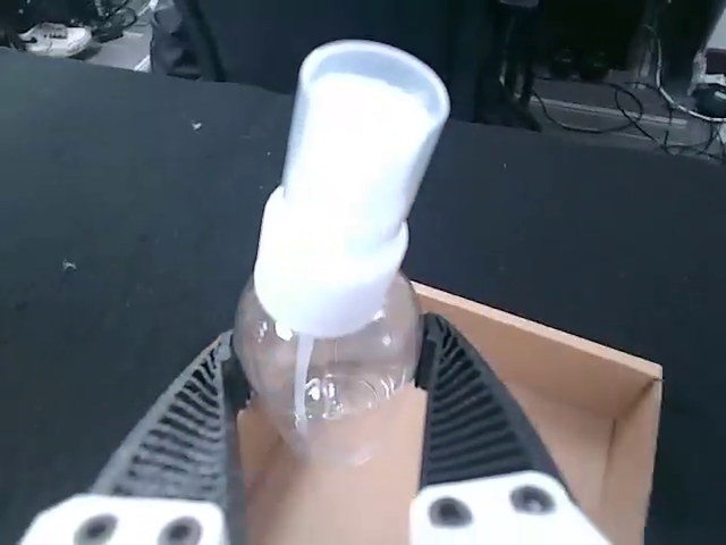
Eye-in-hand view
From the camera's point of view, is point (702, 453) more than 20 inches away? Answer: no
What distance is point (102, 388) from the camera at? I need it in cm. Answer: That's 29.8 centimeters.
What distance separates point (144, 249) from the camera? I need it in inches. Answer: 14.0 inches.
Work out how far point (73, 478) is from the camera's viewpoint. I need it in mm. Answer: 269 millimeters, roughly.
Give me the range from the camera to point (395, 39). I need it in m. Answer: About 0.662 meters.
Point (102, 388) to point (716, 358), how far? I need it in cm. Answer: It's about 33.1 centimeters.
